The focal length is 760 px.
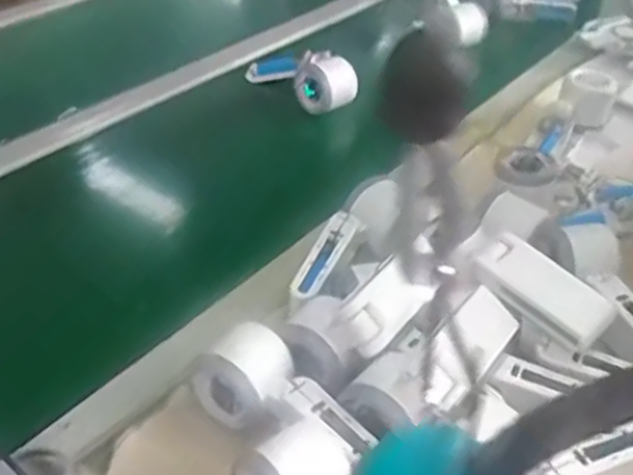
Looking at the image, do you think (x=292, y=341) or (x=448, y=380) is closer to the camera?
(x=448, y=380)

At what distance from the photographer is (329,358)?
1.662 ft

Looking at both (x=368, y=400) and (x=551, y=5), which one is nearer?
(x=368, y=400)

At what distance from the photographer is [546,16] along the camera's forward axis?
3.526 ft

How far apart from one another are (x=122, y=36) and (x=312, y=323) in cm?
129.0

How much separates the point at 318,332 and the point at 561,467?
17.5cm

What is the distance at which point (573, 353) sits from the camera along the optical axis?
51.2cm

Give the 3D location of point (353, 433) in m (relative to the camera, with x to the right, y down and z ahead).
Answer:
(0.023, 0.120, 0.465)

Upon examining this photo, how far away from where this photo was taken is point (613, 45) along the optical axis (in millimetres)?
974

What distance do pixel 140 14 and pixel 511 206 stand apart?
3.912 ft

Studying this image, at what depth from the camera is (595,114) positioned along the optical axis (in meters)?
0.837

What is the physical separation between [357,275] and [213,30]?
1.169 m

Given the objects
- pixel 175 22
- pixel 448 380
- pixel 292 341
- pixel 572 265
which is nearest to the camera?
pixel 448 380

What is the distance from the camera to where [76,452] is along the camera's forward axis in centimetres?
49.5

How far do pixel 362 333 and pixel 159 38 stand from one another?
1.280 m

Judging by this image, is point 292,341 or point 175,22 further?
point 175,22

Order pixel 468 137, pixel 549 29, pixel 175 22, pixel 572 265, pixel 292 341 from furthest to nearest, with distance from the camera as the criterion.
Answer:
pixel 175 22 > pixel 549 29 > pixel 468 137 > pixel 572 265 > pixel 292 341

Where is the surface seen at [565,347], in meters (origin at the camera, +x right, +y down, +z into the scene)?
(0.170, 0.075, 0.516)

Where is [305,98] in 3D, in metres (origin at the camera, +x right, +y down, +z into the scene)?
(-0.012, -0.157, 0.858)

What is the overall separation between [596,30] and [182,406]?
0.809 meters

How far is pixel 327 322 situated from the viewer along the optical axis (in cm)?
51.8

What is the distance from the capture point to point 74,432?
0.507 meters

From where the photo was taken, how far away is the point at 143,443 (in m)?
0.499
